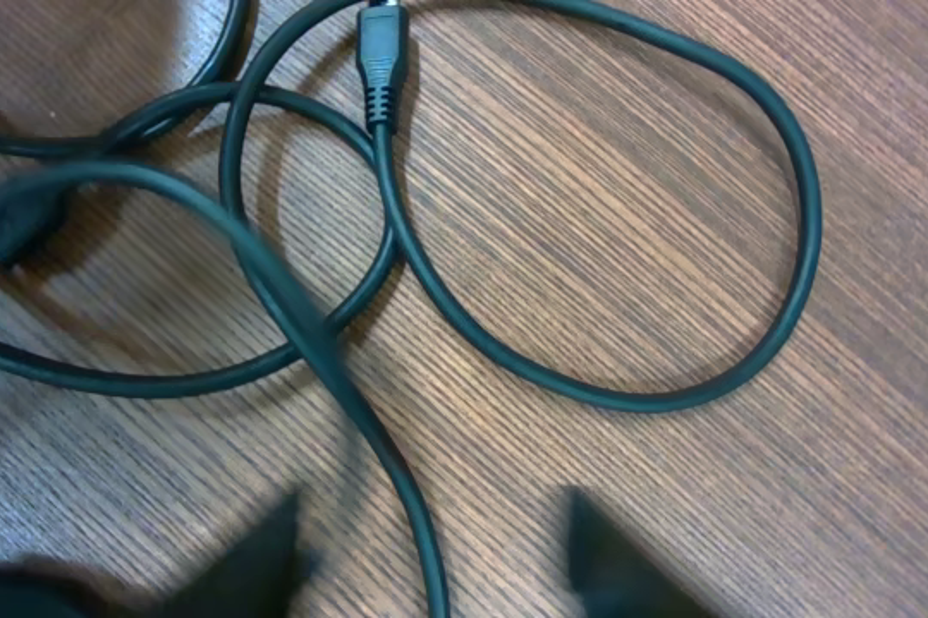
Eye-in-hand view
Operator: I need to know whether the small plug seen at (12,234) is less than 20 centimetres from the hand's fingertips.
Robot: Yes
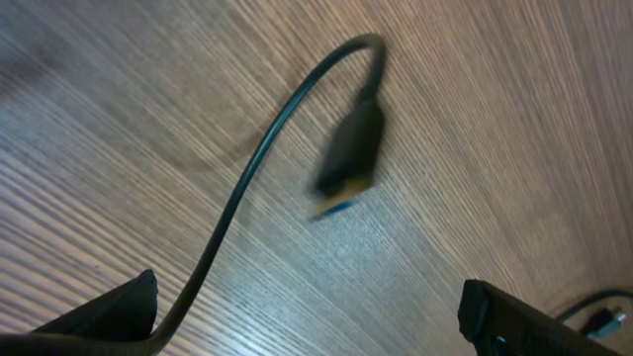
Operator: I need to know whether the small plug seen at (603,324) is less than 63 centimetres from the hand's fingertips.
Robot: Yes
